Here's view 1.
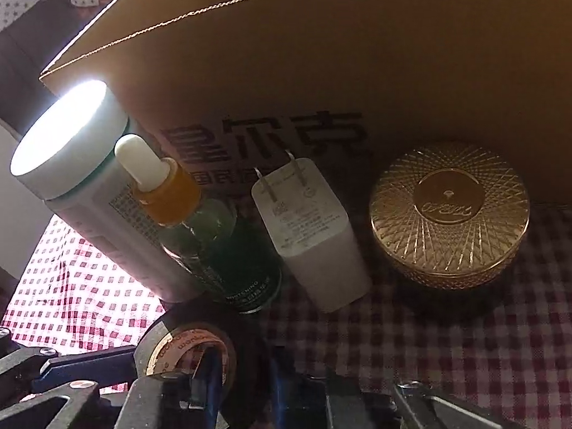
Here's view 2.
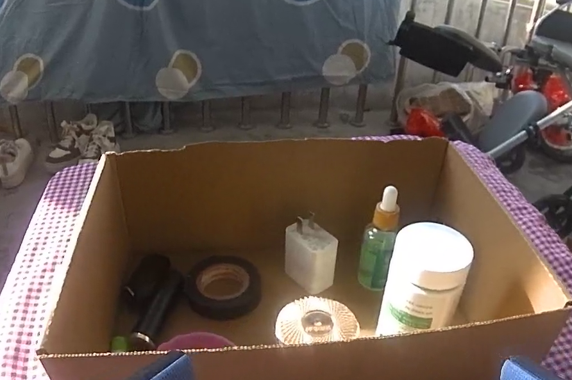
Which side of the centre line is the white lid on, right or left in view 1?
Left.
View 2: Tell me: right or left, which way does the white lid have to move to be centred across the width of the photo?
Left.
